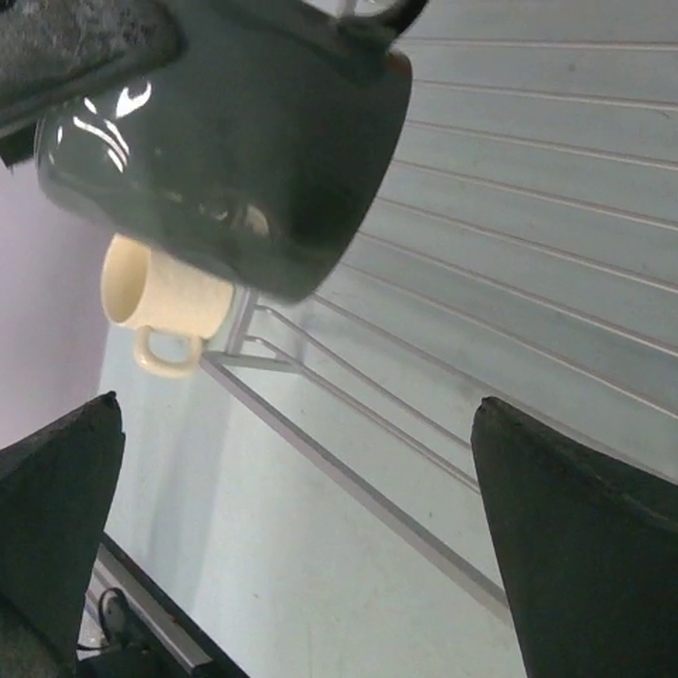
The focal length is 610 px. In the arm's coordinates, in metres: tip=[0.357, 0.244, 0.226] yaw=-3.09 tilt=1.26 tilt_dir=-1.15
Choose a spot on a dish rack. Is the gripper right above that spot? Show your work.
Dish rack: pixel (616, 260)
Going straight down, the gripper lands at: (639, 432)
Gap right in the image ~ -0.001 m
Gap up in the image ~ 0.084 m
Image right, in the arm's axes = (cos(yaw), sin(yaw)) = (cos(-3.09), sin(-3.09)) = (-0.999, -0.052)
Image up, in the arm's axes = (-sin(yaw), cos(yaw)) = (0.052, -0.999)
Move = gap right * image right + gap up * image up = -0.001 * (-0.999, -0.052) + 0.084 * (0.052, -0.999) = (0.005, -0.084) m
Goal = tip + move = (0.357, 0.244) + (0.005, -0.084) = (0.362, 0.160) m
Length of the move = sqrt(0.005**2 + (-0.084)**2) = 0.084 m
Lined up (within 0.02 m)? 0.084 >= 0.02, so no
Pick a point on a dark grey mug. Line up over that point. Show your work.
Dark grey mug: pixel (225, 156)
Going straight down, the gripper lands at: (639, 432)
Gap right in the image ~ -0.008 m
Gap up in the image ~ 0.063 m
Image right, in the arm's axes = (cos(yaw), sin(yaw)) = (cos(-3.09), sin(-3.09)) = (-0.999, -0.052)
Image up, in the arm's axes = (-sin(yaw), cos(yaw)) = (0.052, -0.999)
Move = gap right * image right + gap up * image up = -0.008 * (-0.999, -0.052) + 0.063 * (0.052, -0.999) = (0.011, -0.063) m
Goal = tip + move = (0.357, 0.244) + (0.011, -0.063) = (0.368, 0.181) m
Length of the move = sqrt(0.011**2 + (-0.063)**2) = 0.064 m
Lined up already (within 0.02 m)? 0.064 >= 0.02, so no
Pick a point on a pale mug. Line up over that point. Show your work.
Pale mug: pixel (163, 297)
Going straight down, the gripper lands at: (639, 432)
Gap right in the image ~ -0.327 m
Gap up in the image ~ 0.120 m
Image right, in the arm's axes = (cos(yaw), sin(yaw)) = (cos(-3.09), sin(-3.09)) = (-0.999, -0.052)
Image up, in the arm's axes = (-sin(yaw), cos(yaw)) = (0.052, -0.999)
Move = gap right * image right + gap up * image up = -0.327 * (-0.999, -0.052) + 0.120 * (0.052, -0.999) = (0.333, -0.103) m
Goal = tip + move = (0.357, 0.244) + (0.333, -0.103) = (0.690, 0.141) m
Length of the move = sqrt(0.333**2 + (-0.103)**2) = 0.349 m
Lined up already (within 0.02 m)? 0.349 >= 0.02, so no
